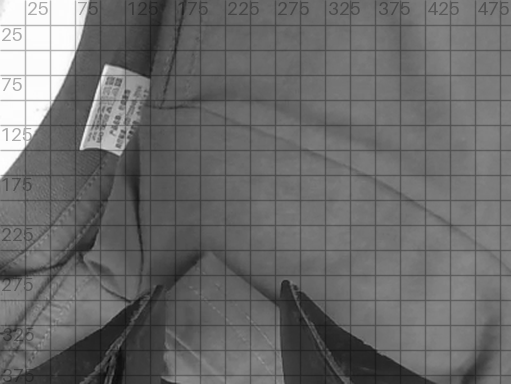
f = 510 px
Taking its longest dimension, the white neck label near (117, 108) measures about 26 millimeters.
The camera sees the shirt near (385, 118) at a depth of 182 millimeters.
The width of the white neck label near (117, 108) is 15 millimeters.
